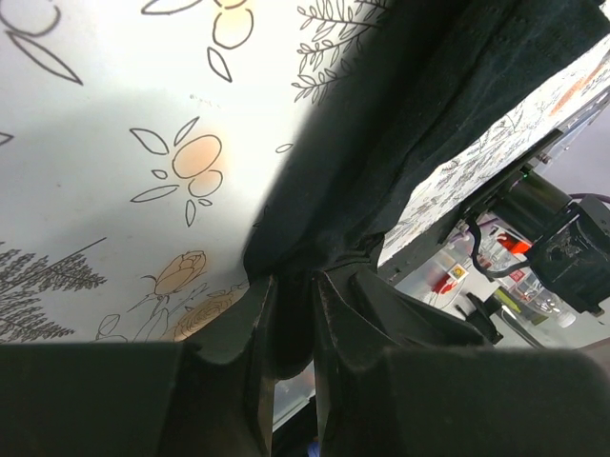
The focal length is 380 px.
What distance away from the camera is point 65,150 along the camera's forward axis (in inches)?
2.54

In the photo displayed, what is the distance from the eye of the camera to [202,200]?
3.87 inches

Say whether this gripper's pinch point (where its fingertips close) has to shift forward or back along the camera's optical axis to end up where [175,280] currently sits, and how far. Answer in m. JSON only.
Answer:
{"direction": "back", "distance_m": 0.033}

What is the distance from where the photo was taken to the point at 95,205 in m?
0.077

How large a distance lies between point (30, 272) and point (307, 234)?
0.269ft

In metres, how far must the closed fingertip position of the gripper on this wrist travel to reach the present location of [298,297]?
0.012

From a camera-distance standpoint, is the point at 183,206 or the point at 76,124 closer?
the point at 76,124

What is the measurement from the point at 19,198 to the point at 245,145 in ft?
0.161

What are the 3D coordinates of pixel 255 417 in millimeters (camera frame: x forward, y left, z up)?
(65, 7, -32)

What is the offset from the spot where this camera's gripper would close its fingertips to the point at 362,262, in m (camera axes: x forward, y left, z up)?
(0.028, -0.032, 0.004)

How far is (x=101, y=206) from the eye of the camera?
0.078m

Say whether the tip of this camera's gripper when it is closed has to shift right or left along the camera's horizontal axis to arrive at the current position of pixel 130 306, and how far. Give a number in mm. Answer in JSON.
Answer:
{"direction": "left", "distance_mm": 48}

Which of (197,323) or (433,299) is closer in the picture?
(197,323)

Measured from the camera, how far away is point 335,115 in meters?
0.112

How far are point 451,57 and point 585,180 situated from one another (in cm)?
67.9

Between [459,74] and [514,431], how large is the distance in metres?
0.105

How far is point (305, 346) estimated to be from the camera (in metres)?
0.143

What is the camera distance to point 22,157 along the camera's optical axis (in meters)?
0.061

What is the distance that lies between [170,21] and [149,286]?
0.074 meters

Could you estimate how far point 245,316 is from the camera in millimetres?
94

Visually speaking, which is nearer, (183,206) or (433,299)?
(183,206)

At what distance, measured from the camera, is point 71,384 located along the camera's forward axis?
0.031 meters

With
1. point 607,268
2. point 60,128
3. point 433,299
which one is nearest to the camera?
point 60,128

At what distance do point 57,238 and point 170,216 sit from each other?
0.026m

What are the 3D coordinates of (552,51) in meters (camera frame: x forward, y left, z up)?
(0.124, -0.085, 0.060)

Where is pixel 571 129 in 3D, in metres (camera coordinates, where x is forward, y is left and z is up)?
(0.506, -0.375, 0.140)

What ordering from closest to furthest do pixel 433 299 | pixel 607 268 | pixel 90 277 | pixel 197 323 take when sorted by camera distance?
pixel 90 277
pixel 197 323
pixel 607 268
pixel 433 299
